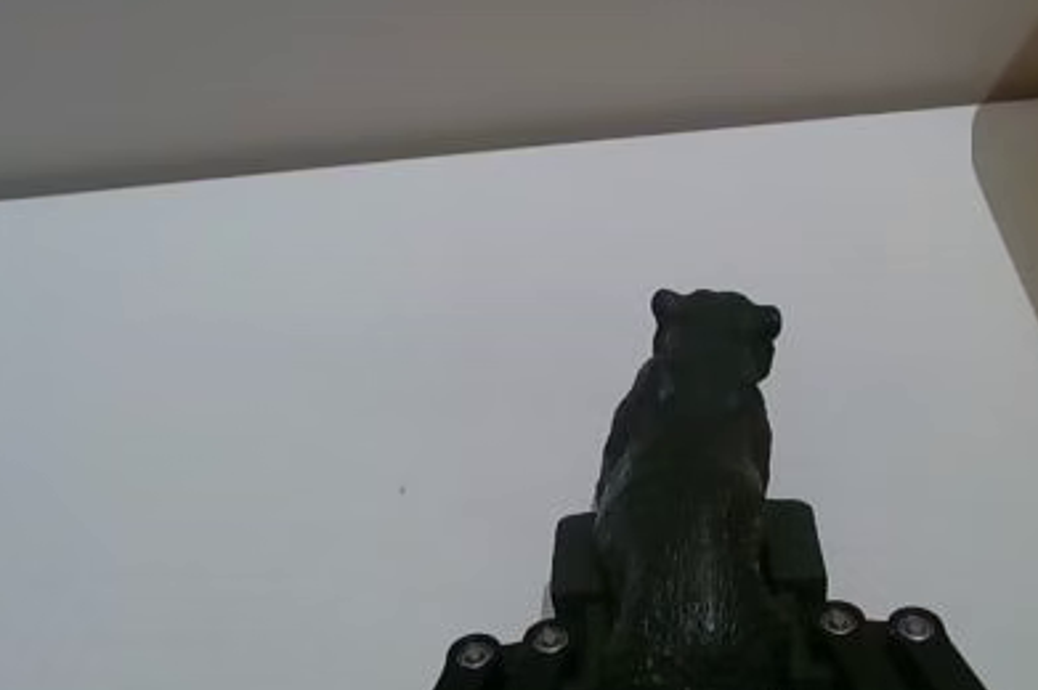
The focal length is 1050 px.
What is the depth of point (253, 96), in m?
0.243
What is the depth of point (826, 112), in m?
0.277
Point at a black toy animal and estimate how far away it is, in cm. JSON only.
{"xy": [680, 486], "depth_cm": 15.2}
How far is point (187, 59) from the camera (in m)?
0.233
